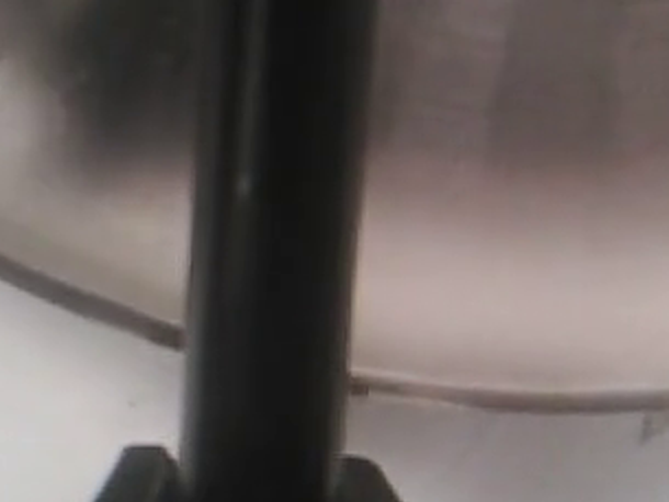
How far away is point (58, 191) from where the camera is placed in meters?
0.133

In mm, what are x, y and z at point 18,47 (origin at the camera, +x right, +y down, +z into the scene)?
(-36, -24, 124)

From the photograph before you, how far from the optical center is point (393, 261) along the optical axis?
0.140 metres

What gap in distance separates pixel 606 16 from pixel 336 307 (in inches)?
1.98

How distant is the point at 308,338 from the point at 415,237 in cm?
3.6

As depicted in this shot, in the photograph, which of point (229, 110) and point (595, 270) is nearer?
point (229, 110)

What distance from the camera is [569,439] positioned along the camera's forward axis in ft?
0.518

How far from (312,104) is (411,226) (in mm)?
37

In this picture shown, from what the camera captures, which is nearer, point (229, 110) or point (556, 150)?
point (229, 110)

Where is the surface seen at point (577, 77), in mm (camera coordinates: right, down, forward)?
(29, -21, 134)

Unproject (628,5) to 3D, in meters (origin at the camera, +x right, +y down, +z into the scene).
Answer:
(0.034, -0.028, 0.131)

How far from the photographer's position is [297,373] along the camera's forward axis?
0.107m

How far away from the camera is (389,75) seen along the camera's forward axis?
13.1 centimetres

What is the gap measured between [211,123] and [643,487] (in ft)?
0.304

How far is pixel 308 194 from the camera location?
0.106 meters

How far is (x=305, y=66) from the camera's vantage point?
0.104 metres

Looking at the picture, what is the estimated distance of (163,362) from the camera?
14.7cm

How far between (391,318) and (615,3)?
4.7 centimetres

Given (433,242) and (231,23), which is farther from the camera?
(433,242)

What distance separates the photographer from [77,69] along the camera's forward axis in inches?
4.97

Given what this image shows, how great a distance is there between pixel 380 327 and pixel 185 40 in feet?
0.151
